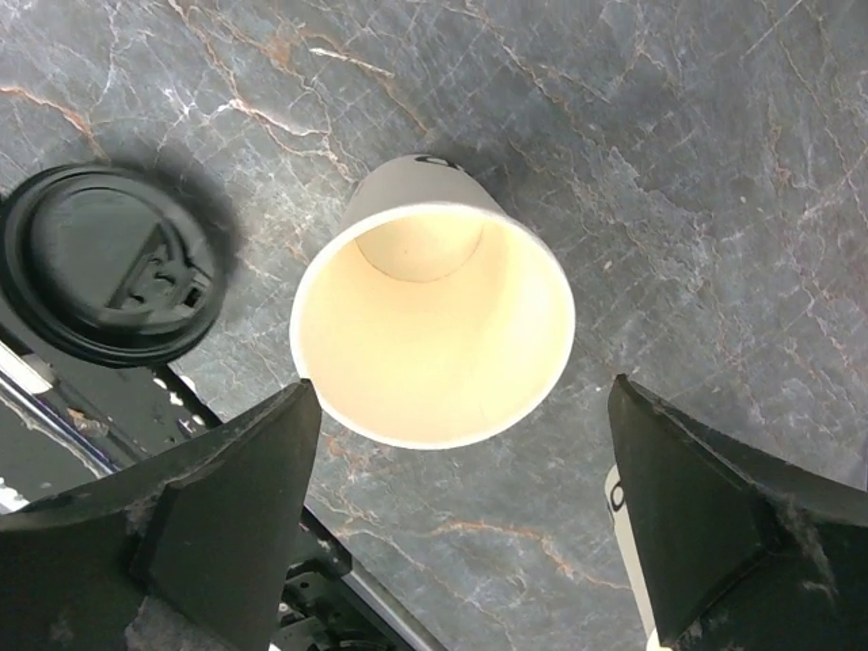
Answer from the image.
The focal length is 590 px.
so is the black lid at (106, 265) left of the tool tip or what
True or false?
true
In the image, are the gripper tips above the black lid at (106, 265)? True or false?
false
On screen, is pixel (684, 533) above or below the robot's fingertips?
below
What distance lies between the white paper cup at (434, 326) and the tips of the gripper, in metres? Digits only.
0.107
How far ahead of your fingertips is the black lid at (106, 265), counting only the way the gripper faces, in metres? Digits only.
0.107
